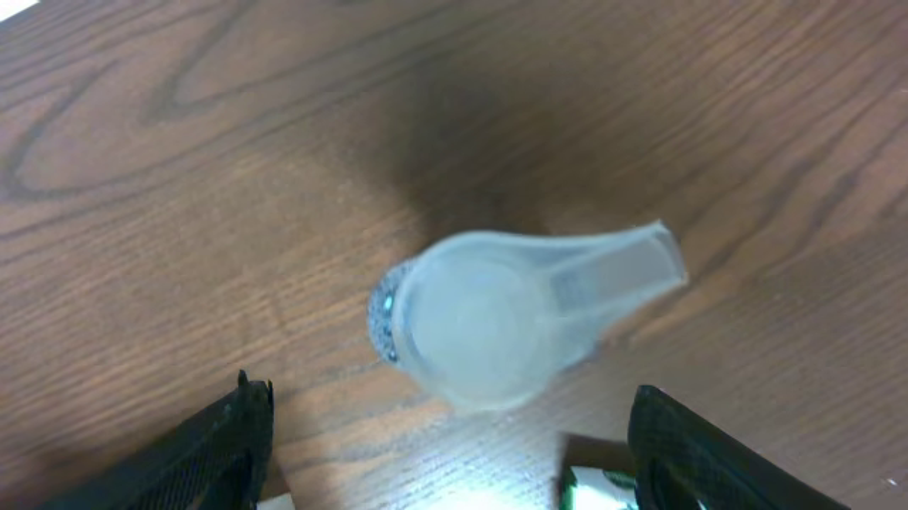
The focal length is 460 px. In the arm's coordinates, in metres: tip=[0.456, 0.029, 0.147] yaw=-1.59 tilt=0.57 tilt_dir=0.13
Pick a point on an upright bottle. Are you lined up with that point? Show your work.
Upright bottle: pixel (497, 319)
Spot straight below the gripper: (478, 357)
Error right in the picture ≈ 0.010 m
Error up in the picture ≈ 0.020 m
Picture right, in the arm's axes = (cos(yaw), sin(yaw)) = (cos(-1.59), sin(-1.59)) = (-0.019, -1.000)
Picture up, in the arm's axes = (-sin(yaw), cos(yaw)) = (1.000, -0.019)
Move = error right · picture right + error up · picture up = 0.010 · (-0.019, -1.000) + 0.020 · (1.000, -0.019) = (0.020, -0.010) m
New position = tip + move = (0.456, 0.029) + (0.020, -0.010) = (0.476, 0.019) m
Length of the move = √(0.020² + (-0.010)²) = 0.022 m
Lined up (within 0.02 m)? 0.022 ≥ 0.02, so no
